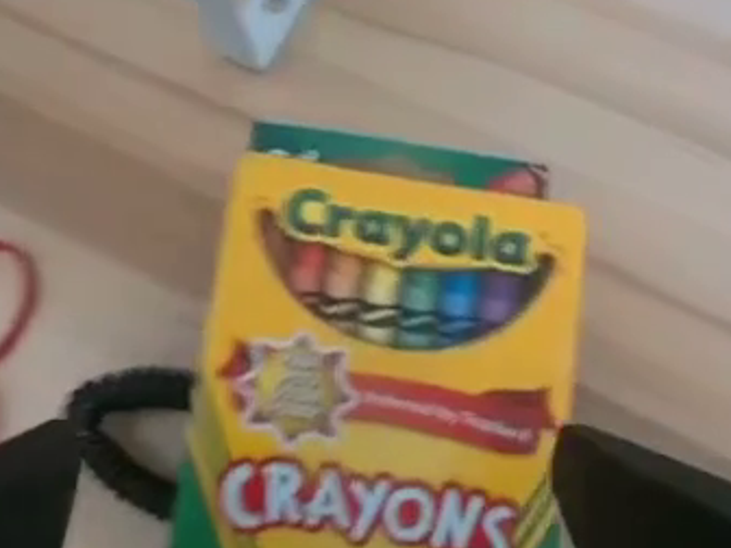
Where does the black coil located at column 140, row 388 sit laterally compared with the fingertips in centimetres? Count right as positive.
-4.0
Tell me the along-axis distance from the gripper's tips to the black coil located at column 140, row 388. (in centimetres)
5.6
